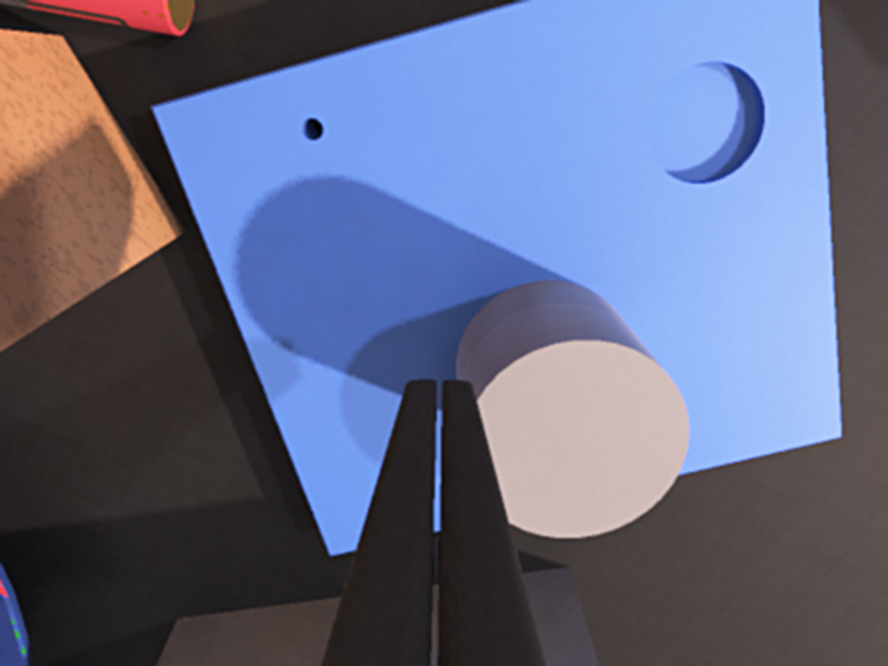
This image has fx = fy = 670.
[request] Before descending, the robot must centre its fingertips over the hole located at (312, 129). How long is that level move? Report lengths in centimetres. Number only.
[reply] 4
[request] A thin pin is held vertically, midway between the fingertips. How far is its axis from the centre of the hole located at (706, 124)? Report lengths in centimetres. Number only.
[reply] 7
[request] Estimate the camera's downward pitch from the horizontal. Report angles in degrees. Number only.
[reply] 69
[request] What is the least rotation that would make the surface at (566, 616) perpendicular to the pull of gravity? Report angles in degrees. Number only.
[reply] 90
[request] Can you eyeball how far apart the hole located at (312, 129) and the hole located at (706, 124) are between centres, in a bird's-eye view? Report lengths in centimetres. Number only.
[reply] 8
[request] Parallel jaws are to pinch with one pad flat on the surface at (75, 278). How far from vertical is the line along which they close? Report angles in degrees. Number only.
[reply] 90
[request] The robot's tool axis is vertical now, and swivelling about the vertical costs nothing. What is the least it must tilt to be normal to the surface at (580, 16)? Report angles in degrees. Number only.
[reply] 0
